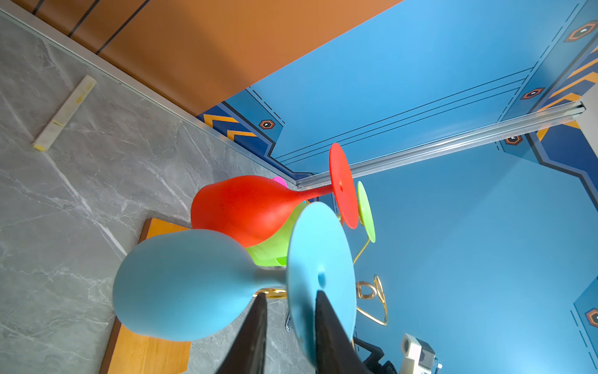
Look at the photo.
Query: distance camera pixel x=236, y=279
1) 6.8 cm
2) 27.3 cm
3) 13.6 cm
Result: 3) 13.6 cm
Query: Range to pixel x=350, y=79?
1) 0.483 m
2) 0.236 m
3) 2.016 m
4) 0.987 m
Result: 1) 0.483 m
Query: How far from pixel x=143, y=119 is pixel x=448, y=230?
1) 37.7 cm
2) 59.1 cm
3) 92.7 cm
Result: 3) 92.7 cm
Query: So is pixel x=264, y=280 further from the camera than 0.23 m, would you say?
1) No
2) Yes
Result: 1) No
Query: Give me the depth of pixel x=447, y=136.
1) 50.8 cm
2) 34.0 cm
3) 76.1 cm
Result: 3) 76.1 cm
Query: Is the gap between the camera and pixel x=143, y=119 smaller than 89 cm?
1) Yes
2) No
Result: 1) Yes
